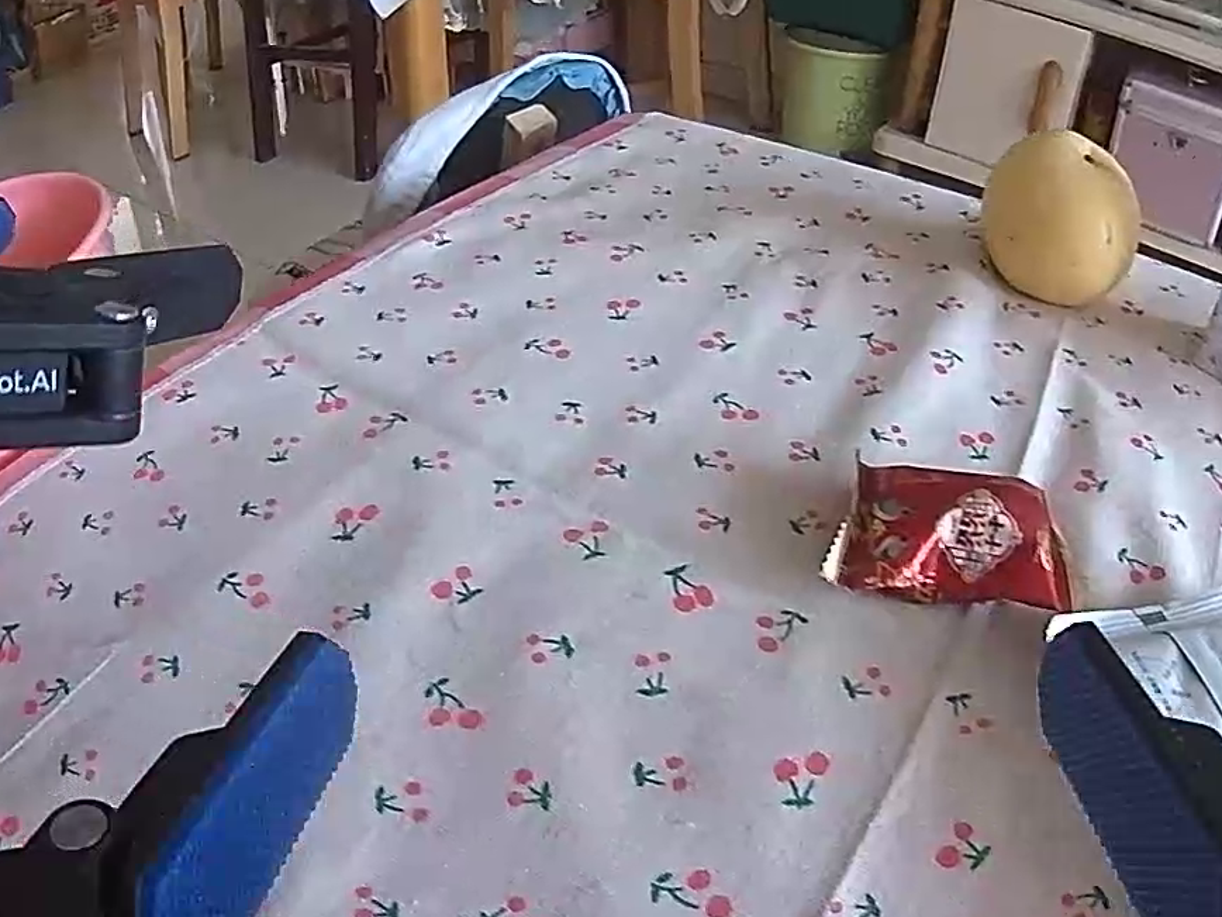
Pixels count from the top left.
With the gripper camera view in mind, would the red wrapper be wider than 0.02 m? yep
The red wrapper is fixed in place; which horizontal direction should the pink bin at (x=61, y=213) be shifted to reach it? right
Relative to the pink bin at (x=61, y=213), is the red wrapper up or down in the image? down
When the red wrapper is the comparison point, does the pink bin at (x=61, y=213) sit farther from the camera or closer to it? farther
